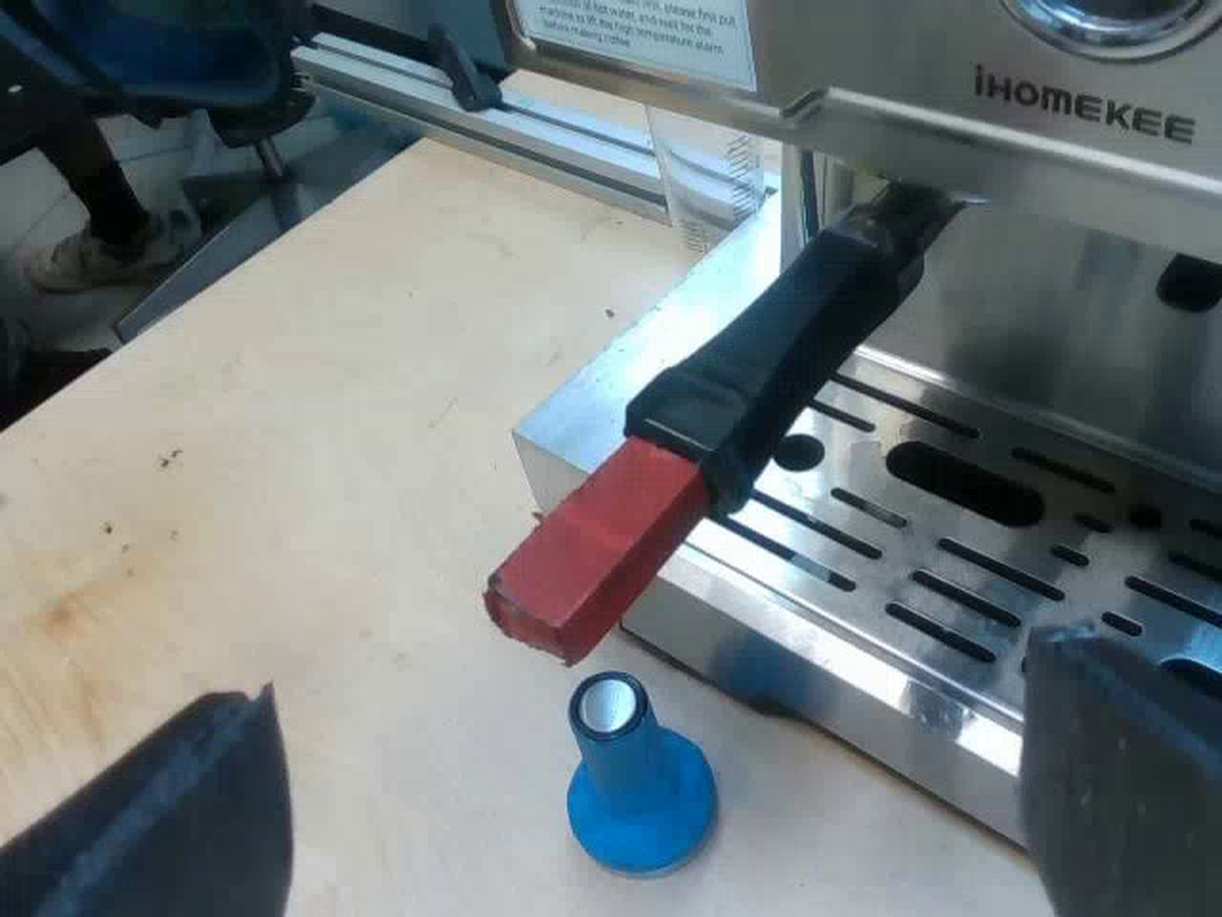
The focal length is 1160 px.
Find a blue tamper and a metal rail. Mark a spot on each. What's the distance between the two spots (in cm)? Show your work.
Blue tamper: at (638, 780), depth ~ 36.0 cm
Metal rail: at (554, 119), depth ~ 66.2 cm
Gap in the image plane ~ 30.0 cm
Depth gap = 66.2 - 36.0 = 30.2 cm
Straight-line distance = sqrt(gap in the image plane**2 + depth gap**2) = sqrt(30.0**2 + 30.2**2) = 42.6 cm
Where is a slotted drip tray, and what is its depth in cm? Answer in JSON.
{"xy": [917, 574], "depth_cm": 37.8}
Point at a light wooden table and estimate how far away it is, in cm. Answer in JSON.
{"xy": [287, 459], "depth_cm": 55.4}
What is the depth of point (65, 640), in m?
0.50
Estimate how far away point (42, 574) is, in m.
0.53
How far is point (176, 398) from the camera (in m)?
0.60
